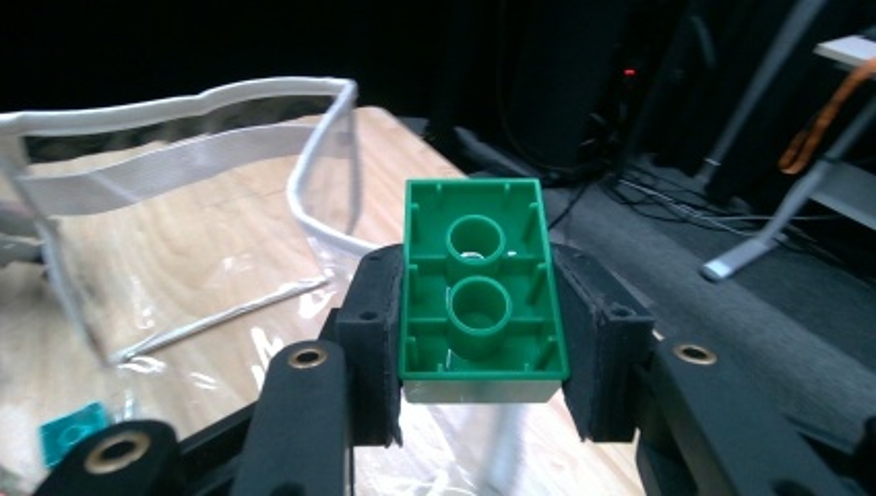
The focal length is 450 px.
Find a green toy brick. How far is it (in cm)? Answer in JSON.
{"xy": [482, 354], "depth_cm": 9.3}
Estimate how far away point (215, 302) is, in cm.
39.2
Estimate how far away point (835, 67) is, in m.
1.417
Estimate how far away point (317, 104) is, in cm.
28.9
